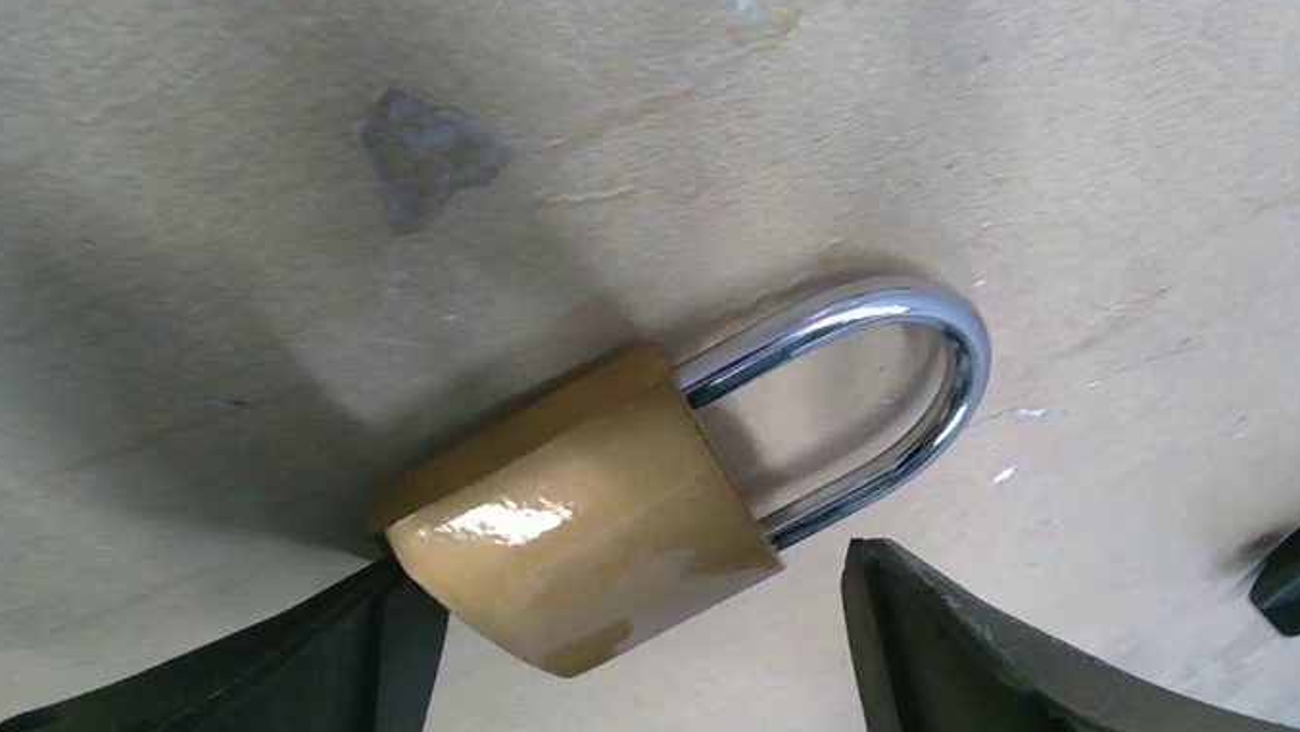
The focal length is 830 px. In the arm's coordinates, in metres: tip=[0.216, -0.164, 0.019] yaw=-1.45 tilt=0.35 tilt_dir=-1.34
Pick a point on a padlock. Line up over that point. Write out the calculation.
Padlock: at (575, 533)
Going straight down, the gripper lands at: (648, 556)
Error right in the picture ~ -0.014 m
Error up in the picture ~ 0.019 m
Picture right, in the arm's axes = (cos(yaw), sin(yaw)) = (cos(-1.45), sin(-1.45)) = (0.121, -0.993)
Picture up, in the arm's axes = (-sin(yaw), cos(yaw)) = (0.993, 0.121)
Move = error right * picture right + error up * picture up = -0.014 * (0.121, -0.993) + 0.019 * (0.993, 0.121) = (0.017, 0.016) m
New position = tip + move = (0.216, -0.164) + (0.017, 0.016) = (0.233, -0.148) m
Length of the move = sqrt(0.017**2 + 0.016**2) = 0.023 m
Already lined up (within 0.02 m)? 0.023 >= 0.02, so no
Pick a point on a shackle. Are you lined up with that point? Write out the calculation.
Shackle: at (880, 302)
Going straight down, the gripper lands at: (648, 556)
Error right in the picture ~ 0.042 m
Error up in the picture ~ 0.041 m
Picture right, in the arm's axes = (cos(yaw), sin(yaw)) = (cos(-1.45), sin(-1.45)) = (0.121, -0.993)
Picture up, in the arm's axes = (-sin(yaw), cos(yaw)) = (0.993, 0.121)
Move = error right * picture right + error up * picture up = 0.042 * (0.121, -0.993) + 0.041 * (0.993, 0.121) = (0.046, -0.037) m
New position = tip + move = (0.216, -0.164) + (0.046, -0.037) = (0.262, -0.201) m
Length of the move = sqrt(0.046**2 + (-0.037)**2) = 0.059 m
Lined up (within 0.02 m)? 0.059 >= 0.02, so no
